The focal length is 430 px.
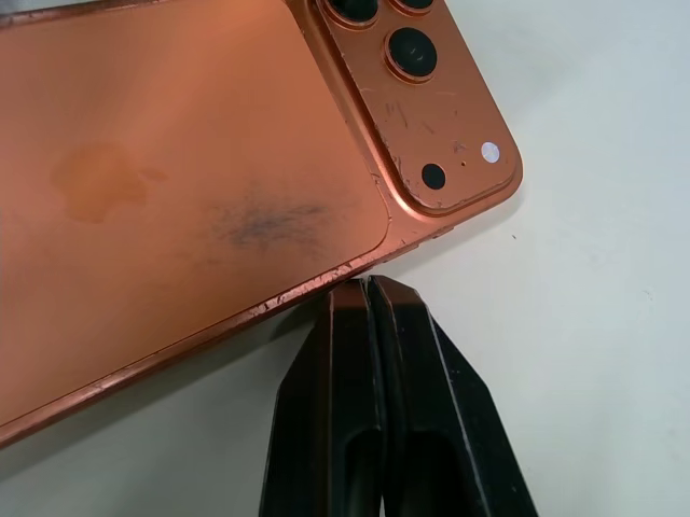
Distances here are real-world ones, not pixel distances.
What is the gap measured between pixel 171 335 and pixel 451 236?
73 mm

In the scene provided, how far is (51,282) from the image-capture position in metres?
0.07

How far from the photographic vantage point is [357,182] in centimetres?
9.6

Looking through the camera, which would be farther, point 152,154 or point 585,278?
point 585,278

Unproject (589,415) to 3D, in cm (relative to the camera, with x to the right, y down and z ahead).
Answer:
(6.3, 4.0, 10.6)

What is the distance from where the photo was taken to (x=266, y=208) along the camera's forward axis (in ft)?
0.29

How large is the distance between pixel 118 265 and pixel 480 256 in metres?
0.09

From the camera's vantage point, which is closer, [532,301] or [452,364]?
[452,364]

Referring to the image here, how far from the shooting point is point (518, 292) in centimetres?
11.5

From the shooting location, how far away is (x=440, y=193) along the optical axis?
0.10 meters

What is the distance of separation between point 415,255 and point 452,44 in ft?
0.18

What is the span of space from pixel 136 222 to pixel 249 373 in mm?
38

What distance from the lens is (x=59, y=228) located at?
0.08 meters

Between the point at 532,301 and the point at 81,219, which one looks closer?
the point at 81,219

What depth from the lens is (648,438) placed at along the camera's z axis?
0.11 m

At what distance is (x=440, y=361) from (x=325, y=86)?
6.8 cm

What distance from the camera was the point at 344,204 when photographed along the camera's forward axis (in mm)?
94

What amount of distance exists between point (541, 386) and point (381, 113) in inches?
3.10

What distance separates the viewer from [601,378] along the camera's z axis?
111 millimetres

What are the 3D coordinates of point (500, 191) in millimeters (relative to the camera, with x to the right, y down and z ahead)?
(41, -17, 107)

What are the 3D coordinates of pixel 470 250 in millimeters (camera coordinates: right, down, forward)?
(36, -2, 116)
